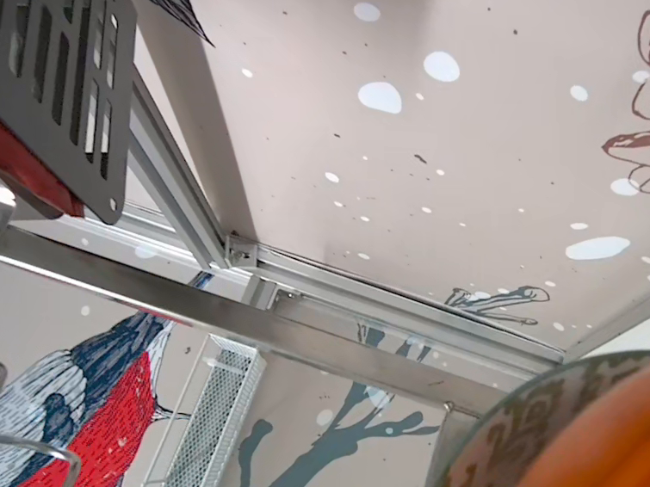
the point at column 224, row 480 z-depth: 67.6 centimeters.
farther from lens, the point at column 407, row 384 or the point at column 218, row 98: The point at column 218, row 98.
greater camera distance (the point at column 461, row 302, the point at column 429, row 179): The point at column 461, row 302.
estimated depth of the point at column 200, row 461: 64.3 centimeters.
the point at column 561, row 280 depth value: 50.4 centimeters.
